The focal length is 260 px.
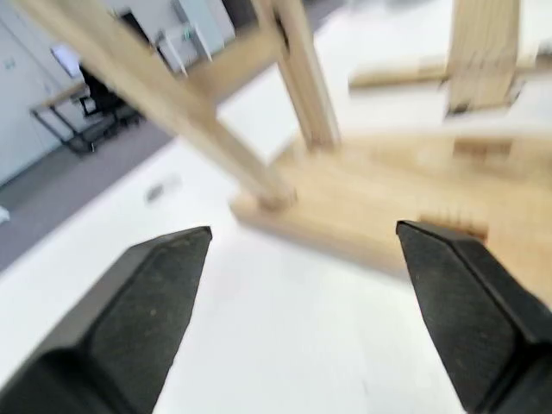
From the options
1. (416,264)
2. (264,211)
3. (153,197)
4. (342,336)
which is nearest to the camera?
(416,264)

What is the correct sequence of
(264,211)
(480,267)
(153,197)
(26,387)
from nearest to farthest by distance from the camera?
(26,387) < (480,267) < (264,211) < (153,197)

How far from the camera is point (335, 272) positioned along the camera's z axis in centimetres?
20.9

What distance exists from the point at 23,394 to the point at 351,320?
171mm

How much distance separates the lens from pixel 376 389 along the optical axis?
0.483 feet

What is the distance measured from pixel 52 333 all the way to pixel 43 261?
1.474ft

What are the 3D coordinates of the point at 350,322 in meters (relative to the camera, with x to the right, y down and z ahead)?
(0.044, 0.070, 0.180)

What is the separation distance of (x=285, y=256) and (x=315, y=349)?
0.09 meters

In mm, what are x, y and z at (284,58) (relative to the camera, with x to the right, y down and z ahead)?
(-3, -152, 246)

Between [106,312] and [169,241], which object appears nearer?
[106,312]

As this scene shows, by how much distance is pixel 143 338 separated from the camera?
0.06m

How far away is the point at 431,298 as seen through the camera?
0.247ft

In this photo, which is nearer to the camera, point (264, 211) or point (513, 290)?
point (513, 290)

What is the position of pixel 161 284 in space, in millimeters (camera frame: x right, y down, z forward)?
(-33, 17, 68)

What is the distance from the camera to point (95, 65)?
148 mm

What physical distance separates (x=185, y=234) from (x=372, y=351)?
0.14 meters

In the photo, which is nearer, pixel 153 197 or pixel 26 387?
pixel 26 387

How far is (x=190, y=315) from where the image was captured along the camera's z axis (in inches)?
3.26

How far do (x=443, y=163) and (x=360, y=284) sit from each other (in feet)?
0.40

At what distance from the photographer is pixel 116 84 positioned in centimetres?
15.7

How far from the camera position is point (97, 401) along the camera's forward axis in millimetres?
51

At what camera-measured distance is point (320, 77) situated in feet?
0.85

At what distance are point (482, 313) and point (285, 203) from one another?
0.657 feet
